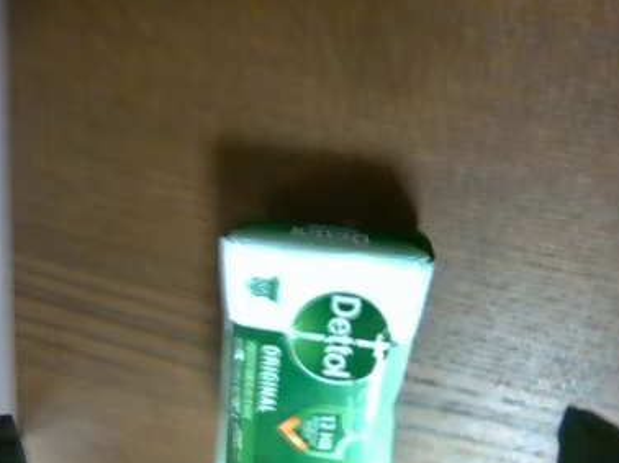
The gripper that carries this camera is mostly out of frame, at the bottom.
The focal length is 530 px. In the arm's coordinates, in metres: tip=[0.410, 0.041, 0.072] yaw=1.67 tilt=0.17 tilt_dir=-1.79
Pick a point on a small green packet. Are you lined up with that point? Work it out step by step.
Small green packet: at (326, 285)
Where the gripper would land: (304, 308)
Offset right in the picture ≈ 0.006 m
Offset up in the picture ≈ 0.007 m
Picture right, in the arm's axes = (cos(yaw), sin(yaw)) = (cos(1.67), sin(1.67)) = (-0.099, 0.995)
Picture up, in the arm's axes = (-sin(yaw), cos(yaw)) = (-0.995, -0.099)
Move = offset right · picture right + offset up · picture up = 0.006 · (-0.099, 0.995) + 0.007 · (-0.995, -0.099) = (-0.008, 0.005) m
Goal = tip + move = (0.410, 0.041) + (-0.008, 0.005) = (0.402, 0.046) m
Length of the move = √((-0.008)² + 0.005²) = 0.009 m
Lined up (within 0.02 m)? 0.009 < 0.02, so yes
